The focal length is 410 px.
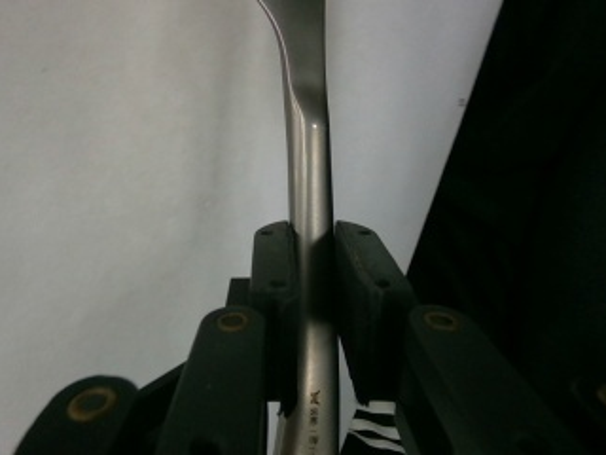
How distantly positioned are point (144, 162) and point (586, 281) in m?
0.19

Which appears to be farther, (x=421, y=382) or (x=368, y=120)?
(x=368, y=120)

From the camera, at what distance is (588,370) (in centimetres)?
17.9

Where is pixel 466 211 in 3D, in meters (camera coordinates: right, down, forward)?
(0.083, -0.008, 0.214)

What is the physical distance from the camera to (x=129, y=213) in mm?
136

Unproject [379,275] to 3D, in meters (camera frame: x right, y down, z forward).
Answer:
(0.014, 0.009, 0.075)

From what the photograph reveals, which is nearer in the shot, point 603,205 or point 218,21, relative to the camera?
point 218,21

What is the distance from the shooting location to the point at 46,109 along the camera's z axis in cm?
13.2

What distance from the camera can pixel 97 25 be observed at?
136 mm

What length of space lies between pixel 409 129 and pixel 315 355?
0.10 metres

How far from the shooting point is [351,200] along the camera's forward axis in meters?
0.15

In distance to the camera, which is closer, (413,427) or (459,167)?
(413,427)

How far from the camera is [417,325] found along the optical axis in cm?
6.6

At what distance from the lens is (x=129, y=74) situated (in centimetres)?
13.7

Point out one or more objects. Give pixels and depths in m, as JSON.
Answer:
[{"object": "knife handle", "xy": [311, 171], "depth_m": 0.091}]

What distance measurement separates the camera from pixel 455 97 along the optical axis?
16.2 centimetres

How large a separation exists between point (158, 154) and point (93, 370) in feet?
0.25

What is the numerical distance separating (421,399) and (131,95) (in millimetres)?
128
